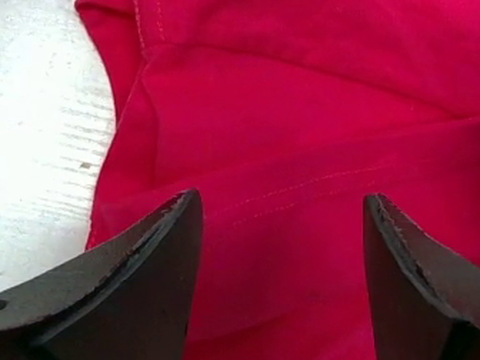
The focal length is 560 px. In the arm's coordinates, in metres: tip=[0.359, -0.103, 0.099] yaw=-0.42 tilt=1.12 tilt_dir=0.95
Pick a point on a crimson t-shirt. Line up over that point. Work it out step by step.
Crimson t-shirt: pixel (277, 33)
Going straight down, the gripper lands at: (220, 216)
Gap right in the image ≈ 0.019 m
Gap up in the image ≈ 0.073 m
Image right, in the arm's axes = (cos(yaw), sin(yaw)) = (cos(-0.42), sin(-0.42)) = (0.913, -0.408)
Image up, in the arm's axes = (-sin(yaw), cos(yaw)) = (0.408, 0.913)
Move = gap right × image right + gap up × image up = 0.019 × (0.913, -0.408) + 0.073 × (0.408, 0.913) = (0.047, 0.059) m
Goal = tip + move = (0.359, -0.103) + (0.047, 0.059) = (0.406, -0.044) m
Length of the move = √(0.047² + 0.059²) = 0.075 m
Lined up before moving (within 0.02 m)? 0.075 ≥ 0.02, so no
